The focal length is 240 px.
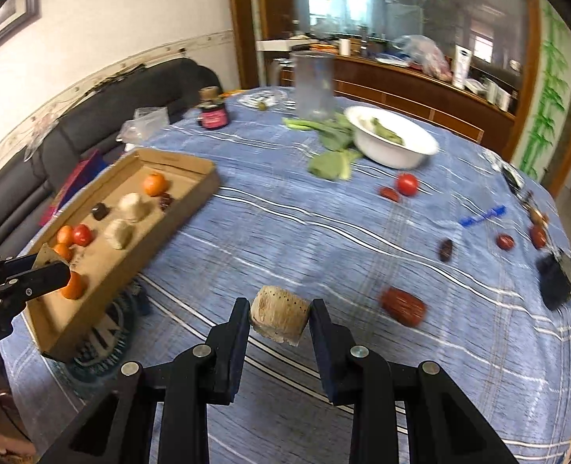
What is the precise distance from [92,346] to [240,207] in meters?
0.231

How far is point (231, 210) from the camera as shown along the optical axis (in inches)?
11.07

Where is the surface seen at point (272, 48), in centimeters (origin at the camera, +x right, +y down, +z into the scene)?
(-5.4, -89.4, 93.1)

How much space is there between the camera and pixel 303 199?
288 millimetres

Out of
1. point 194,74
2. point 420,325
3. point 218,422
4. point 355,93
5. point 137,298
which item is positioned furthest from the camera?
point 194,74

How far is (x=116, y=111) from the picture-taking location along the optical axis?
0.851 m

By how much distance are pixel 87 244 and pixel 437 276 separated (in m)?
0.428

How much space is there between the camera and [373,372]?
0.065 metres

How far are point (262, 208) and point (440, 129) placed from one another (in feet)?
1.541

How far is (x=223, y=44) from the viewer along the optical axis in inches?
48.07

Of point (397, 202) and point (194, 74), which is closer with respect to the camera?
point (397, 202)

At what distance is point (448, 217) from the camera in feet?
0.852

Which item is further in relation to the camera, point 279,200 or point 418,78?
point 418,78

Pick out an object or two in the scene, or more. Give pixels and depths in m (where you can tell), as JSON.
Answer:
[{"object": "clear jug", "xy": [314, 89]}, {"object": "pale dotted chunk", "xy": [279, 314], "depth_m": 0.103}, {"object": "sofa", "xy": [104, 112], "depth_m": 0.811}, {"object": "tray", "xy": [186, 163], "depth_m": 0.312}, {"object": "large red date", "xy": [402, 306], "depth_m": 0.174}, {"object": "blue pen", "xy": [481, 214], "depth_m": 0.267}]

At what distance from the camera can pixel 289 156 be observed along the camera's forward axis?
35.3cm

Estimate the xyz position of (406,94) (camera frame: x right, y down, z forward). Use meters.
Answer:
(0.447, -0.507, 0.703)

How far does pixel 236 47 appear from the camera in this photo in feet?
3.744

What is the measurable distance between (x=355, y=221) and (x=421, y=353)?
155mm
